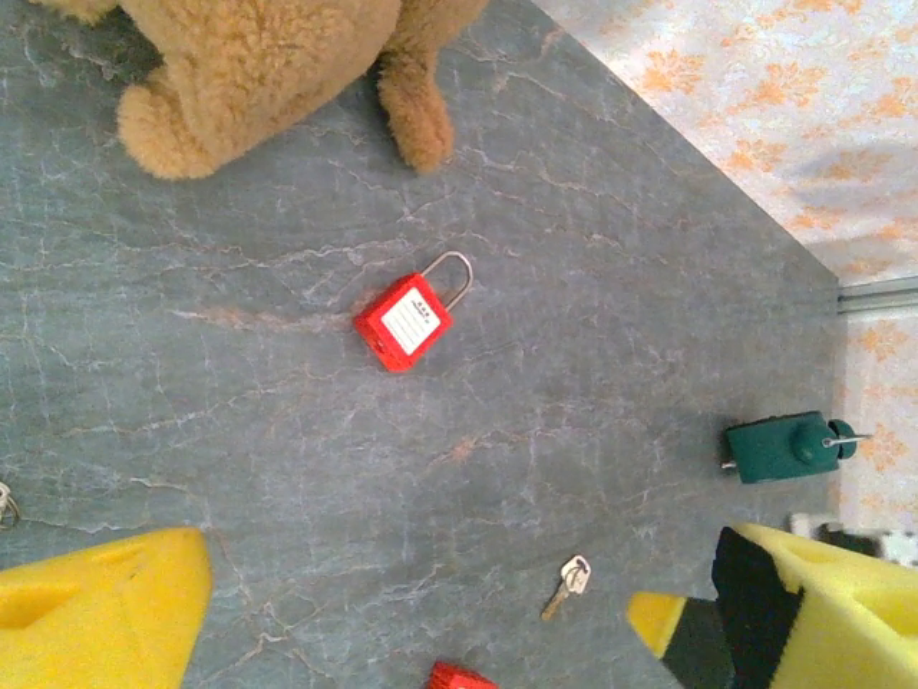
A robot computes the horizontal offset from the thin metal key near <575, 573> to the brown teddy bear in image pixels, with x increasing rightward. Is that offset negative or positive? negative
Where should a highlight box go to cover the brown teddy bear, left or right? left
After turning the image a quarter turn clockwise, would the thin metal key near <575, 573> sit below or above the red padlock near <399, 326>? below
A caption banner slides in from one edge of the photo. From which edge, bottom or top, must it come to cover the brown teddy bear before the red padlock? top
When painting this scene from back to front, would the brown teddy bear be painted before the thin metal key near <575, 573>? no
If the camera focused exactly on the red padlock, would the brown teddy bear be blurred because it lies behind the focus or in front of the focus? in front of the focus
